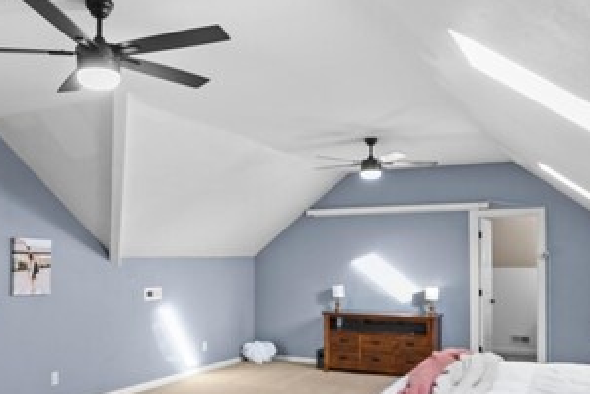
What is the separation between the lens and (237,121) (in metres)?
4.89

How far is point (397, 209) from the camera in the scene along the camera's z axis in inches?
288

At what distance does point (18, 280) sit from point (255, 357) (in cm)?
355

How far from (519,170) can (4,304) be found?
5.65 metres

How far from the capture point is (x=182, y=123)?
4.80 metres

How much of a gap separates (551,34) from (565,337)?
558cm

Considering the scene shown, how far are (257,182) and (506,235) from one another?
4287 mm

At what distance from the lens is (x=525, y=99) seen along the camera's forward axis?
8.93 feet

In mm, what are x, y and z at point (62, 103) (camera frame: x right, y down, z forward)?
(-1770, -692, 4427)

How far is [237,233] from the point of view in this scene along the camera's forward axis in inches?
284

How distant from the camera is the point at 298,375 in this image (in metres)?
6.84

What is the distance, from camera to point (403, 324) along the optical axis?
6916mm

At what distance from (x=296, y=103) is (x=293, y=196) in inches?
115

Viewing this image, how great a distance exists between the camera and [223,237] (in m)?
7.08

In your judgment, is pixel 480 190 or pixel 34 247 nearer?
pixel 34 247

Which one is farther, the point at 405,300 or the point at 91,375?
the point at 405,300

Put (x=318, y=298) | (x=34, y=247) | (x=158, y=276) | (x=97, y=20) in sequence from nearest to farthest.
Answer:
(x=97, y=20)
(x=34, y=247)
(x=158, y=276)
(x=318, y=298)

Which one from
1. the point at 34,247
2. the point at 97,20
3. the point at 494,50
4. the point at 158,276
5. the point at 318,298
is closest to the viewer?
the point at 494,50

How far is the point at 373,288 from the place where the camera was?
7409mm

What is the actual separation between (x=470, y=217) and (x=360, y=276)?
5.21ft

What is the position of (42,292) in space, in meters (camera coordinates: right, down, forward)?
(-2.27, 0.87, 5.06)

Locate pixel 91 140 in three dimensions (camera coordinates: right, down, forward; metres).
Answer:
(-1.64, -0.44, 4.69)
